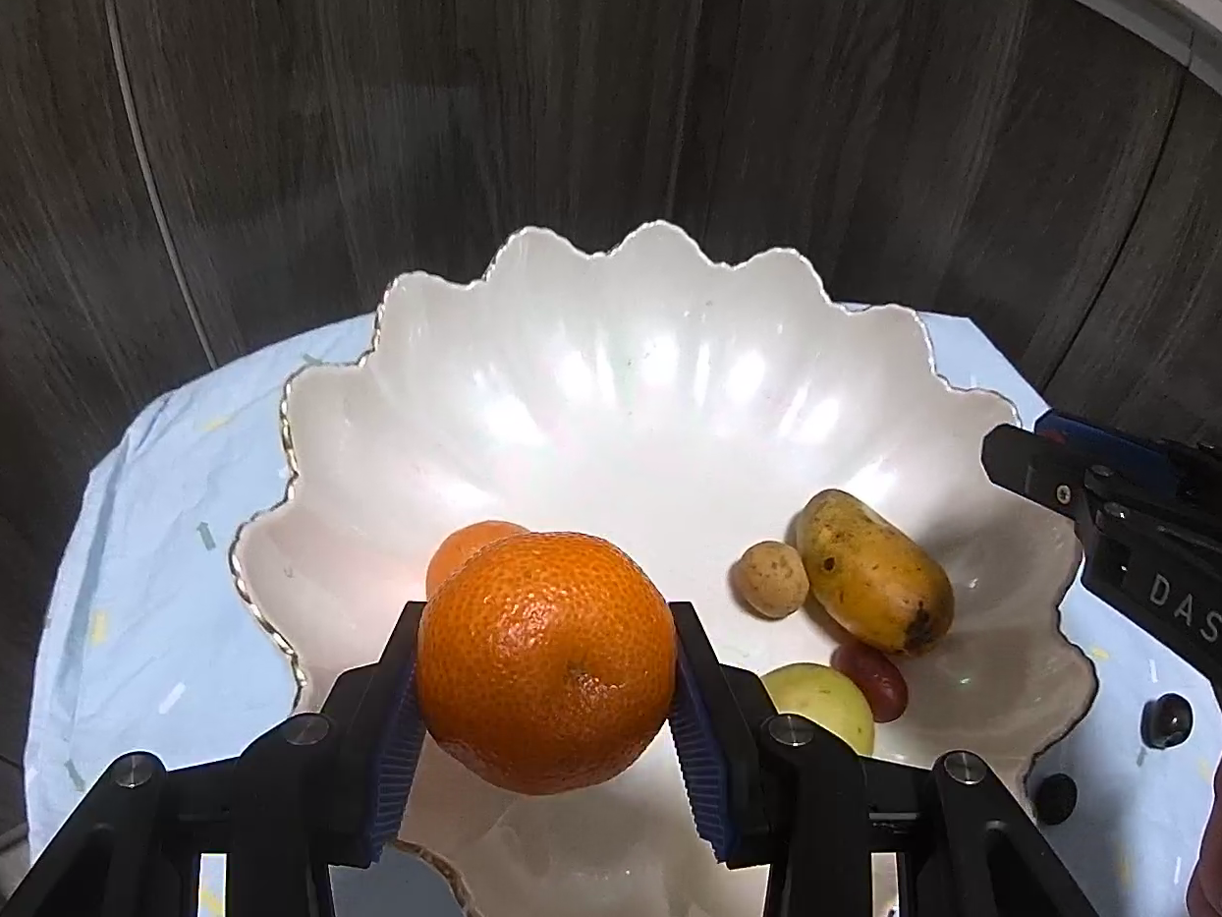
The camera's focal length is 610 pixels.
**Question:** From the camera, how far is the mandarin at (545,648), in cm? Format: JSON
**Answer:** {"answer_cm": 8.7}

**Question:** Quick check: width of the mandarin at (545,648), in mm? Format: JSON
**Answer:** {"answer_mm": 41}

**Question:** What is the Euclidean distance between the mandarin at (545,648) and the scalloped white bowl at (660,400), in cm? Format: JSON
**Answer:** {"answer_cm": 19.7}

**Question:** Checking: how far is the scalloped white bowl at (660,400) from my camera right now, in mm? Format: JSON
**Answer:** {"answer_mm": 269}

